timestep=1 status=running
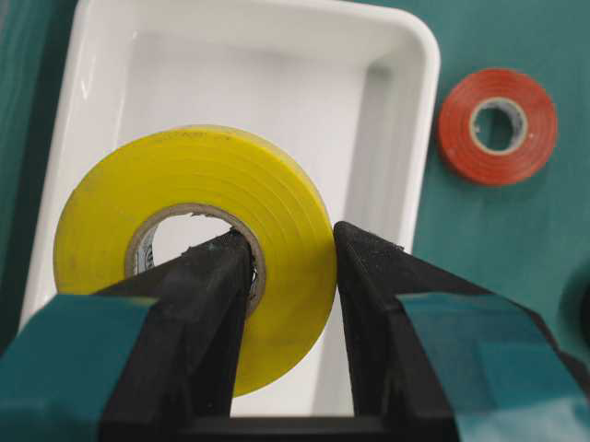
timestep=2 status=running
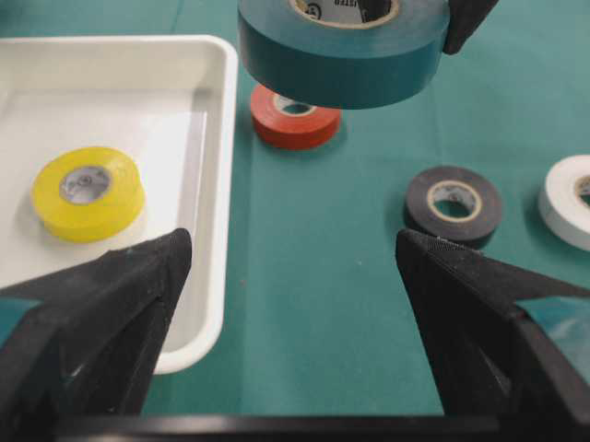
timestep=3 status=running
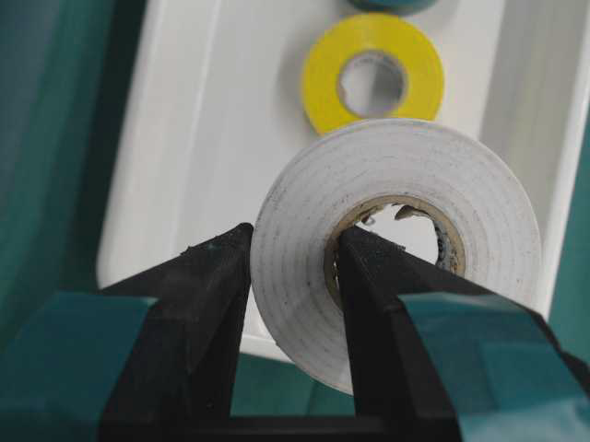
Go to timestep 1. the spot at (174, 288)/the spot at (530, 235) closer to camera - The spot at (174, 288).
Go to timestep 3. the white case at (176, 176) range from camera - 32.9 centimetres.
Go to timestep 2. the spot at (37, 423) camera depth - 8.9 centimetres.
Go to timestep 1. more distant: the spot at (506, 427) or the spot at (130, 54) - The spot at (130, 54).
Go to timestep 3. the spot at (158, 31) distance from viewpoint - 29.2 centimetres.
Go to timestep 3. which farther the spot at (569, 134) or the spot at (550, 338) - The spot at (569, 134).
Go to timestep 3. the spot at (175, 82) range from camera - 31.4 centimetres.
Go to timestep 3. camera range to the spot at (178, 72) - 31.5 centimetres.
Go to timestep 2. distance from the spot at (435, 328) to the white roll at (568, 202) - 32.1 centimetres.
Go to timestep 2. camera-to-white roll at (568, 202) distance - 41.1 centimetres.
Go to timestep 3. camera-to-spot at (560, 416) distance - 8.4 centimetres.
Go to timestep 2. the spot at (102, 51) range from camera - 48.8 centimetres.
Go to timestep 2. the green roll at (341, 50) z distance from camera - 24.0 centimetres.
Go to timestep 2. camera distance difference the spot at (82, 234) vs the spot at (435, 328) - 26.6 centimetres.
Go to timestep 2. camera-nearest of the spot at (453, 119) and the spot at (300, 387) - The spot at (300, 387).
